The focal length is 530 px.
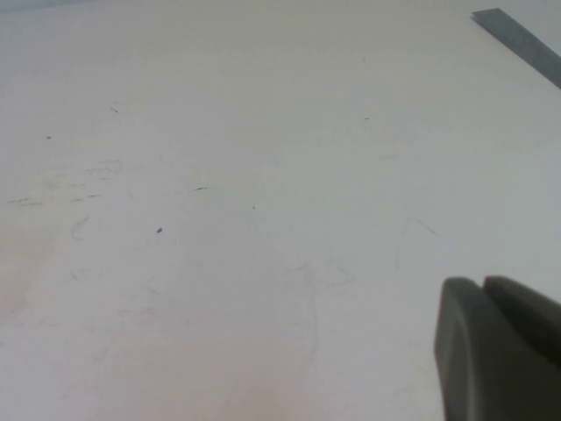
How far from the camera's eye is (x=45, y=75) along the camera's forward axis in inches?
22.68

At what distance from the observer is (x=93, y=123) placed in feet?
1.60

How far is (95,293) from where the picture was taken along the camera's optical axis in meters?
0.33

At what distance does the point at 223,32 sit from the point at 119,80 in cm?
14.3

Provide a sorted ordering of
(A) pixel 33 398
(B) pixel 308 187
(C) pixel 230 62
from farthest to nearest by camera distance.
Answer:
(C) pixel 230 62 > (B) pixel 308 187 > (A) pixel 33 398

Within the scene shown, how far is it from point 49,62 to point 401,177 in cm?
43.3

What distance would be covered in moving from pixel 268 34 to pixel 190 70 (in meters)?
0.11

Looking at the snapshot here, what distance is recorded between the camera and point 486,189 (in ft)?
1.19

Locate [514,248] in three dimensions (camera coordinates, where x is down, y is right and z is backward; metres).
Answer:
(0.016, 0.140, -0.319)

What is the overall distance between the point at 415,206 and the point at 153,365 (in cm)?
19.5

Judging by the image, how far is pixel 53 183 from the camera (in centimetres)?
42.2

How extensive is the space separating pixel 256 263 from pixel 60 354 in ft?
0.40

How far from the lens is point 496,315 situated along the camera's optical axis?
0.10 m

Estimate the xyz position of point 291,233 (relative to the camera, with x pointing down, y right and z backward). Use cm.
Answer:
(0.8, 0.8, -35.0)

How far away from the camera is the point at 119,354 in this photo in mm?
290

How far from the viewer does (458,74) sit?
0.49 metres

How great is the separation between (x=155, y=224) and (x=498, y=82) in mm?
320

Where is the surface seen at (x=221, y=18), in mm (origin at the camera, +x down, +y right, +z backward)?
(-247, -70, -652)

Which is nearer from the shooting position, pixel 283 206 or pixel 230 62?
pixel 283 206

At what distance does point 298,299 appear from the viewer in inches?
12.04

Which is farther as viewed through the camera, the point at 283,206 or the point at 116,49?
the point at 116,49

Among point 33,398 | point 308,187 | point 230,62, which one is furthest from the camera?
point 230,62
